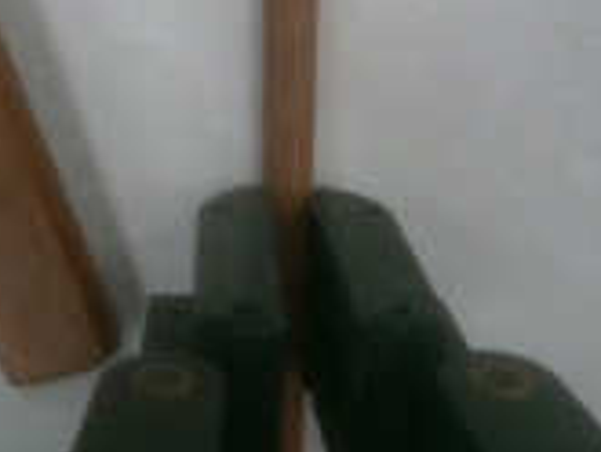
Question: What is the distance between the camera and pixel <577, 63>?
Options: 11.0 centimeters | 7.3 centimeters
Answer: 11.0 centimeters

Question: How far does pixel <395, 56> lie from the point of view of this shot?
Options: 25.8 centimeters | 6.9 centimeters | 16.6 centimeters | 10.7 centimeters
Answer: 10.7 centimeters

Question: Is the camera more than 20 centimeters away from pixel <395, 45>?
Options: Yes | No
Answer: No

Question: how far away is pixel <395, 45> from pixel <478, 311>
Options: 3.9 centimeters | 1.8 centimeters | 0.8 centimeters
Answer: 3.9 centimeters

